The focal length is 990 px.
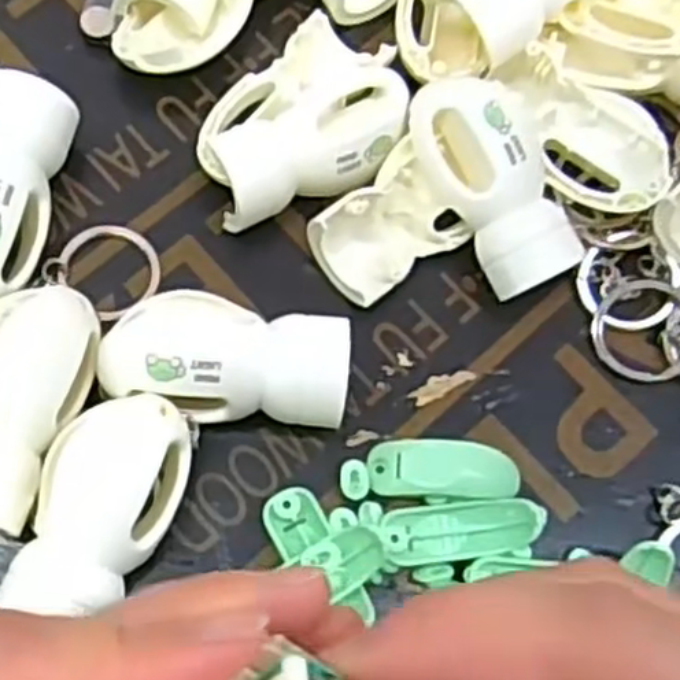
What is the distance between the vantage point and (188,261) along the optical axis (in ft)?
0.952

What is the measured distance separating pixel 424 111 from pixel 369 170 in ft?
0.075

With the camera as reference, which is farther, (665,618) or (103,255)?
(103,255)

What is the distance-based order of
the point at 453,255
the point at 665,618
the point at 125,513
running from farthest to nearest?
the point at 453,255 > the point at 125,513 > the point at 665,618

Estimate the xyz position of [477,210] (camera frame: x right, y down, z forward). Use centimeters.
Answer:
(3.9, -3.7, 29.2)

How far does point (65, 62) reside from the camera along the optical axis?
307mm

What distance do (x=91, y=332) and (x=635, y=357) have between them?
15.7cm

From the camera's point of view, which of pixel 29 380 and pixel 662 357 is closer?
pixel 29 380

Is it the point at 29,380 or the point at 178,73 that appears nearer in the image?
the point at 29,380

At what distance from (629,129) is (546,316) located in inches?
2.39

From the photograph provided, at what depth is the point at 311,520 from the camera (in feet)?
0.876

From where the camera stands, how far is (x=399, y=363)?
29.1 centimetres

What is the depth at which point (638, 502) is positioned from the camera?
0.289m

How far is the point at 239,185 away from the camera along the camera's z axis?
276 mm

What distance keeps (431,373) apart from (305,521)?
59 mm

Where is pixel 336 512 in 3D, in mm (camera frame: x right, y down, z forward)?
(-1, 47, 269)

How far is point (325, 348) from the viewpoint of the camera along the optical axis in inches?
10.17

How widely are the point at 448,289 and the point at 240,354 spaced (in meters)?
0.076

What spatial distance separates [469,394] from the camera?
0.291m

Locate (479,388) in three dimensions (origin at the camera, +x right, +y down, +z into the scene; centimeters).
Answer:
(4.0, 1.4, 29.1)

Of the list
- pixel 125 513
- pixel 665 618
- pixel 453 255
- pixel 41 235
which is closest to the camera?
pixel 665 618

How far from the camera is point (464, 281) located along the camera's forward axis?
0.302 m

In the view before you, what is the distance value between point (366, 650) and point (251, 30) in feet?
0.718
